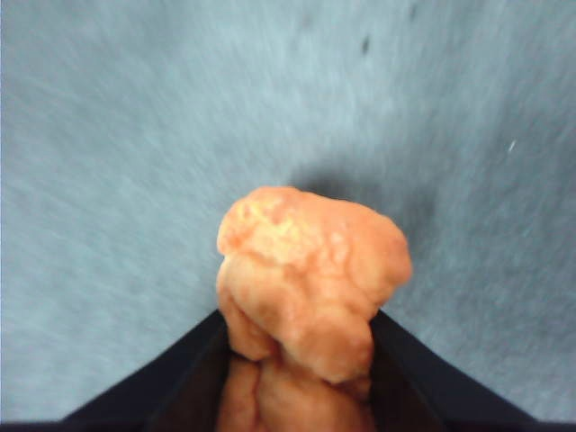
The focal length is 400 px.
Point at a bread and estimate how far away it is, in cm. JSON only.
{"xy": [307, 270], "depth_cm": 9.2}
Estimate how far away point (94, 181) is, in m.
0.159
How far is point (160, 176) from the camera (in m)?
0.157
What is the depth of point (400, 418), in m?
0.085
